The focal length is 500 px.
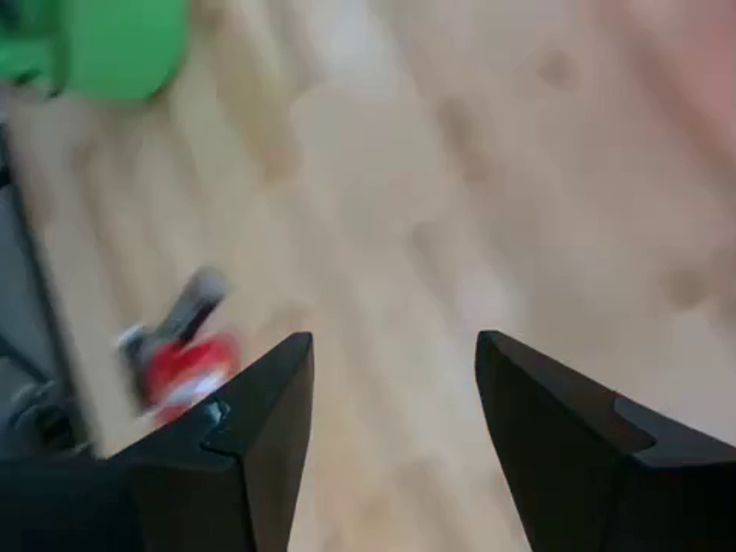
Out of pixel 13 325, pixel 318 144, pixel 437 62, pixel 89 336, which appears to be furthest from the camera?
pixel 13 325

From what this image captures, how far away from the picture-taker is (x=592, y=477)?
0.067 m

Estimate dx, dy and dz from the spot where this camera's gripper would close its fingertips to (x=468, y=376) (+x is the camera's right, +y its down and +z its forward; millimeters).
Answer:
(52, 43, 198)

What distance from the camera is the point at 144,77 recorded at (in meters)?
0.378

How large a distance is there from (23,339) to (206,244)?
5.657 feet

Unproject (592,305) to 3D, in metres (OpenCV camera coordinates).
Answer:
(0.127, 0.017, 0.283)

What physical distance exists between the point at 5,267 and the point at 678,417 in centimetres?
212.0

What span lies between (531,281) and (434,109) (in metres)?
0.126

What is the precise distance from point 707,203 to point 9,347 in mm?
2086

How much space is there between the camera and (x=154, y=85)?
1.280 feet

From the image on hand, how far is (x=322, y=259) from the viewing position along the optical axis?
348mm

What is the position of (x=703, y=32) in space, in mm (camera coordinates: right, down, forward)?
(181, -131, 269)

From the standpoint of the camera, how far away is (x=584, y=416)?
0.069 m

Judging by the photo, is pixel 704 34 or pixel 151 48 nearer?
pixel 704 34

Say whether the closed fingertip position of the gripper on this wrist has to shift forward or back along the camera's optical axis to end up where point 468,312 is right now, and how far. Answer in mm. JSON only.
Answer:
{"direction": "forward", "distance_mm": 200}

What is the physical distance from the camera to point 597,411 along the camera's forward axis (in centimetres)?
7.1

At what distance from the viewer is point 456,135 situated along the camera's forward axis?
31.7 cm

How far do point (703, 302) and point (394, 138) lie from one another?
203mm

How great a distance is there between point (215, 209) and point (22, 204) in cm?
23.2

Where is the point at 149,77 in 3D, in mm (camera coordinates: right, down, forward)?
(-169, -153, 380)

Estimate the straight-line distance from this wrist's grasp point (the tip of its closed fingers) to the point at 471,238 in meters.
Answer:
0.213

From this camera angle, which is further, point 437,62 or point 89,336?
point 89,336

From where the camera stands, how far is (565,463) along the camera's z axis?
2.90 inches

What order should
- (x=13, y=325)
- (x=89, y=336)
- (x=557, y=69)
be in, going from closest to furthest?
(x=557, y=69), (x=89, y=336), (x=13, y=325)

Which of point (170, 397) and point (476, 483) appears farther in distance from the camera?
point (170, 397)

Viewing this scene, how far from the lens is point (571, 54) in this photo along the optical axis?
0.293 meters

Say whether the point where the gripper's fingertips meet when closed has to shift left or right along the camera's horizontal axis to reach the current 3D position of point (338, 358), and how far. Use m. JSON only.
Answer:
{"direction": "left", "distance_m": 0.030}
